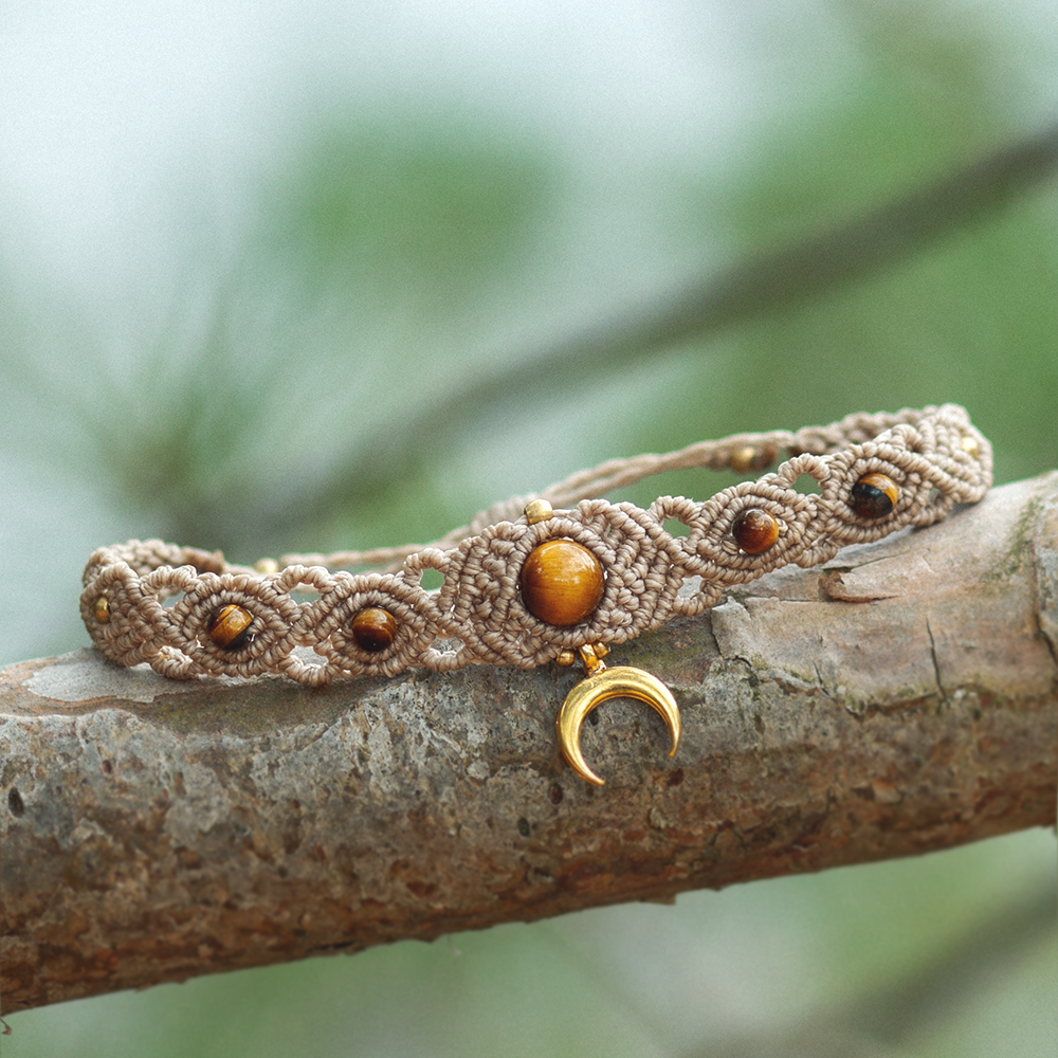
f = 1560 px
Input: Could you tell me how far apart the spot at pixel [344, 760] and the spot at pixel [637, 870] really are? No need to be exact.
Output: 3 centimeters
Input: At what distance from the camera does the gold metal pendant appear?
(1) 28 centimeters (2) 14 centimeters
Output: (2)
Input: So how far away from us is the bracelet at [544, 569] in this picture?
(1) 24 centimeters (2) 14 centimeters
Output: (2)
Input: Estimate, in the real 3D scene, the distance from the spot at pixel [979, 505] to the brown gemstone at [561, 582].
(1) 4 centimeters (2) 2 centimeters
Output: (1)
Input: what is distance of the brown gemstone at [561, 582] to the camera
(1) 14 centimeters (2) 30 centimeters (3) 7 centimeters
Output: (1)
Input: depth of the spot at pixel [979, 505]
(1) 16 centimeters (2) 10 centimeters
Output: (1)
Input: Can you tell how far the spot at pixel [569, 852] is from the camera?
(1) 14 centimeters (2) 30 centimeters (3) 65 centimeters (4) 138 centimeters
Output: (1)
